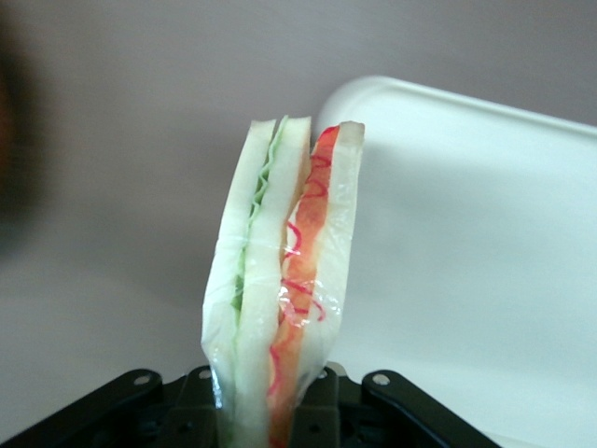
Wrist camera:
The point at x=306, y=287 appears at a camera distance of 11.1 centimetres.
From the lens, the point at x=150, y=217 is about 27.2 centimetres away.
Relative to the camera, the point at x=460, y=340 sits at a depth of 27.8 centimetres.
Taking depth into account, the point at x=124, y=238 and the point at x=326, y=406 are 23.9 centimetres apart.
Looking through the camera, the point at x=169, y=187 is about 26.3 centimetres away.
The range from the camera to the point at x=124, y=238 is 28.1 centimetres.
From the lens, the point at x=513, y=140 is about 22.5 centimetres away.
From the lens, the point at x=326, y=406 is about 9.4 centimetres away.
